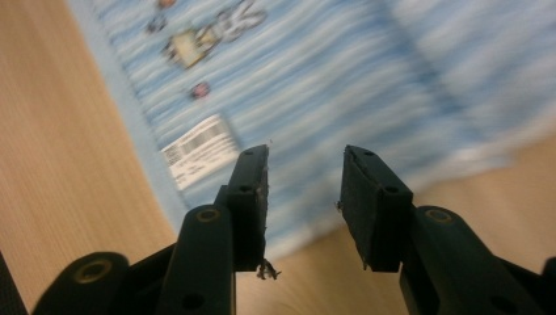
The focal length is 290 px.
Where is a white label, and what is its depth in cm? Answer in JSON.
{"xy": [197, 154], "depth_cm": 16.1}
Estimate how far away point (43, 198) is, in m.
0.165
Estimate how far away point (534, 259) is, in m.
0.143
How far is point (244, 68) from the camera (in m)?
0.163
